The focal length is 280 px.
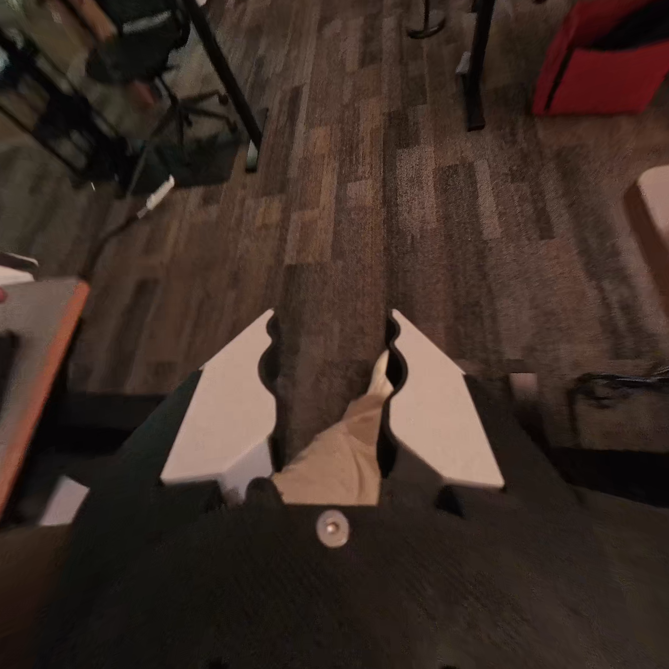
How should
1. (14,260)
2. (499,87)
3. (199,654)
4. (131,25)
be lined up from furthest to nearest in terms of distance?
1. (131,25)
2. (499,87)
3. (14,260)
4. (199,654)

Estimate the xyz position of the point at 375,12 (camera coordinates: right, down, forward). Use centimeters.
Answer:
(29.9, -237.0, 206.5)

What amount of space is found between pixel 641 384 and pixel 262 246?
163.8 cm

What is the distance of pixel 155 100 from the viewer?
238.6 cm

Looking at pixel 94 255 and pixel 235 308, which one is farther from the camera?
pixel 94 255

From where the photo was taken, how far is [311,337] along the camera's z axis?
126.7cm

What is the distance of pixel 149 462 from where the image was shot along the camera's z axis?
0.064 meters

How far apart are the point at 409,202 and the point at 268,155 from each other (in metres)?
1.023

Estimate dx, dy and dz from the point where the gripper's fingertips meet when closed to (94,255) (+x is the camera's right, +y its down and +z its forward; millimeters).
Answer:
(-1610, -512, 1728)

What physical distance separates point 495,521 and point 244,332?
9.5 cm

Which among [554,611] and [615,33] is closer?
[554,611]

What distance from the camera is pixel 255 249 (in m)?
1.541

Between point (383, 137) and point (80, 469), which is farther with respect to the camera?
point (383, 137)

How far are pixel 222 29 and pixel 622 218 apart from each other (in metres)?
3.530

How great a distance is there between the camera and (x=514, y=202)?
1251 mm

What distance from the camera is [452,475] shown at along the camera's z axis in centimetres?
6.2

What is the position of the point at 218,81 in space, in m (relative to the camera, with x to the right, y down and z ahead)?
(-0.936, -2.045, 2.267)

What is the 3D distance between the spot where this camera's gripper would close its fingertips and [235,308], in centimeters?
138.5

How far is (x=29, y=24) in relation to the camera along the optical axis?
9.290 feet

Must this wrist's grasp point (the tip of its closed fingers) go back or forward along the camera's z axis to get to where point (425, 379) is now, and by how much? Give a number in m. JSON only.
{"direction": "back", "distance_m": 0.065}

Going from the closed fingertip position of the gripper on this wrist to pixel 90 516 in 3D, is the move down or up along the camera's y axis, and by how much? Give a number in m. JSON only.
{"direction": "down", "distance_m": 0.050}

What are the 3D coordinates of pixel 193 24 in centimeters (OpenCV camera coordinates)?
(-65.9, -144.7, 131.2)

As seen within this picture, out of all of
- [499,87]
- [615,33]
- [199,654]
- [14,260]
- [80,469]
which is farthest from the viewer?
[499,87]

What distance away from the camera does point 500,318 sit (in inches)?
42.89

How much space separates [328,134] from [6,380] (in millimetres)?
1860

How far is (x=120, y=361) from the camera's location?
4.925 feet

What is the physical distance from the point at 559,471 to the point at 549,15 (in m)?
2.446
